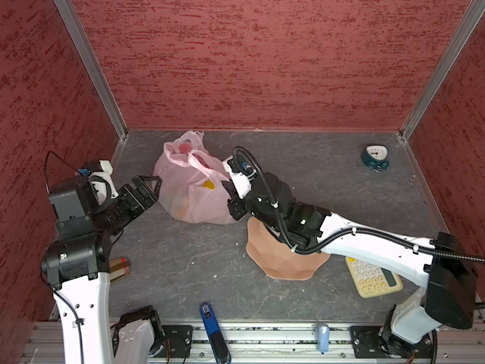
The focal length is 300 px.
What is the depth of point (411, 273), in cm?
46.5
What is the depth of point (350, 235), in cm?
51.7
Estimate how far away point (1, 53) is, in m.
0.666
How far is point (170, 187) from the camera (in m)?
0.901
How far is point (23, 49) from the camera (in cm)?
73.1
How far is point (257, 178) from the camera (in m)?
0.583
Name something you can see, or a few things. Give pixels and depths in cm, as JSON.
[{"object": "blue black utility knife", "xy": [221, 354], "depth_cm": 69.3}, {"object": "teal twin-bell alarm clock", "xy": [375, 157], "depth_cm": 110.7}]
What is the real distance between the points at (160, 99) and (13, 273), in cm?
70.6
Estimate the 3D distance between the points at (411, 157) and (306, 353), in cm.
86.4
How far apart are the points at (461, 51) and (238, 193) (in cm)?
87.8
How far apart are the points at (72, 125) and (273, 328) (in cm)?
85.0
